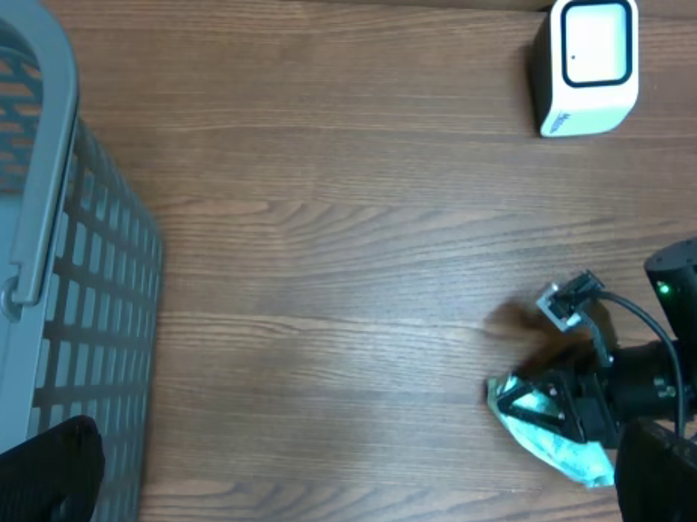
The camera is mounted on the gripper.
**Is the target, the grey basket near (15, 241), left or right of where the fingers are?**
left

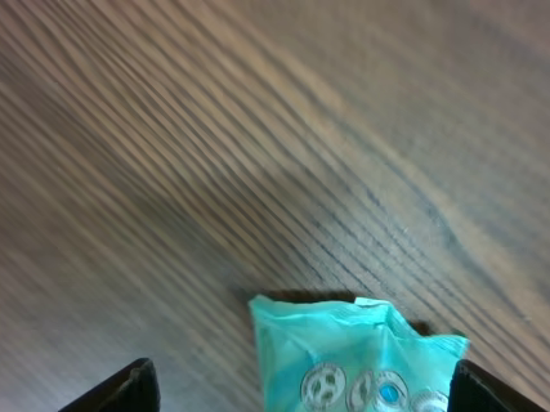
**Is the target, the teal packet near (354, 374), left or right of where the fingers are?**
right

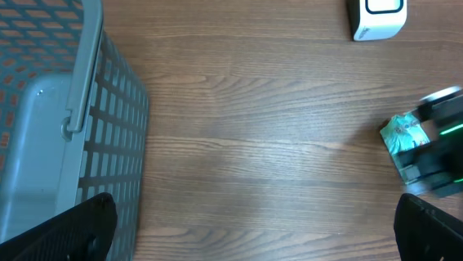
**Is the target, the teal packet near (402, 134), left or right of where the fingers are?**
right

